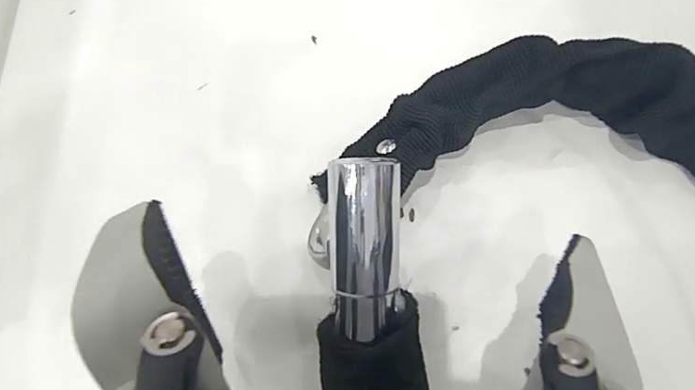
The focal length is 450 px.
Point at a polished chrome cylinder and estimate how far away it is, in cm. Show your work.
Position in the image: (363, 187)
Opposite edges: (364, 158), (364, 341)
Apparent size = 341 - 158 = 183 px
Physical size ≈ 4.6 cm
Depth = focal length * physical size / apparent size = 450 * 4.6 / 183 = 11.3 cm
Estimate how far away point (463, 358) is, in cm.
13.7
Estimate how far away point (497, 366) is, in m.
0.136
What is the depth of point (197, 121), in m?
0.167
